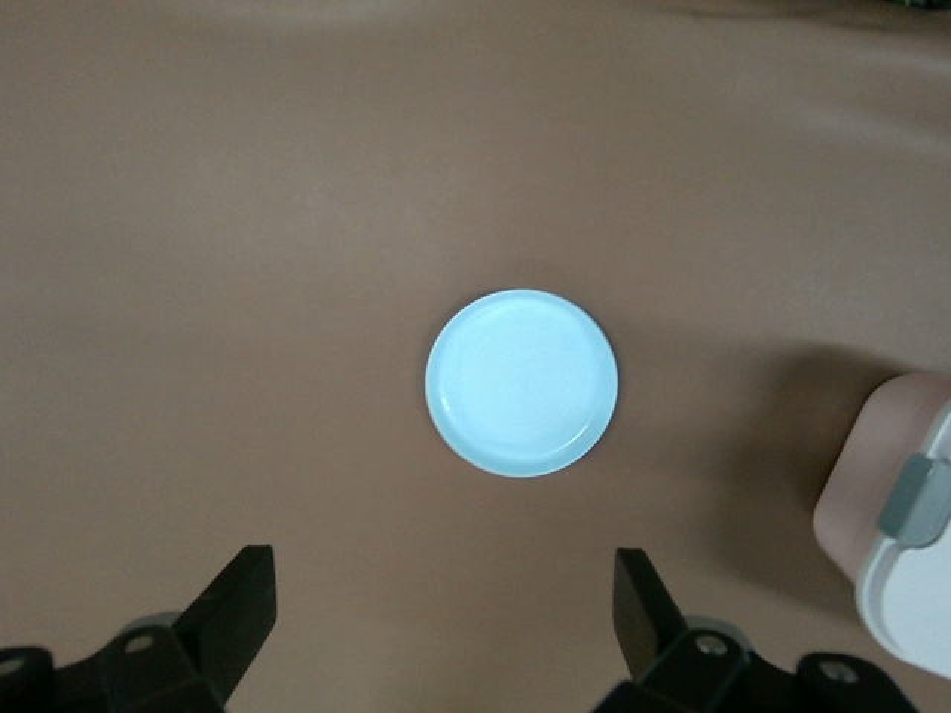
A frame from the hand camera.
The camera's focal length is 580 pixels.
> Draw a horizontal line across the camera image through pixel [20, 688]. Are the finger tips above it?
yes
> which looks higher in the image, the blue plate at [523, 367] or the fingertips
the blue plate at [523, 367]
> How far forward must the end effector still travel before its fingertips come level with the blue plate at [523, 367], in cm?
roughly 41cm
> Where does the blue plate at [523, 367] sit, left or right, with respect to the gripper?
right
